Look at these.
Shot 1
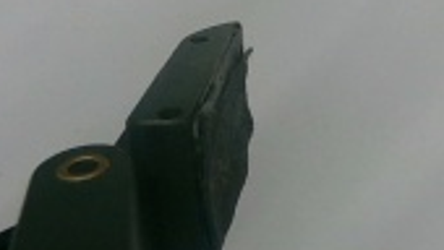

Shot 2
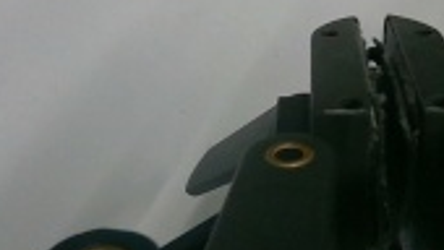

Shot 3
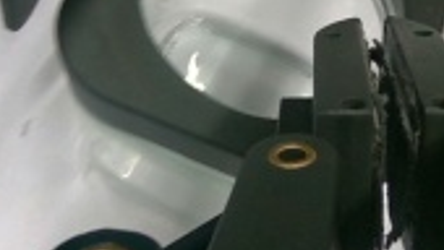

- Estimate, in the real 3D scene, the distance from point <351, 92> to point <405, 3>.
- 4.9cm
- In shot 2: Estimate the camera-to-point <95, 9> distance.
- 20.0cm
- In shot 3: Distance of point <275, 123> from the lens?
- 9.7cm
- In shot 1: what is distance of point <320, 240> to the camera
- 20.1cm
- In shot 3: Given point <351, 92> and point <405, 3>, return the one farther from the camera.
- point <405, 3>
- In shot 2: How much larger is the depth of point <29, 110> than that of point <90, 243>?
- 11.3cm
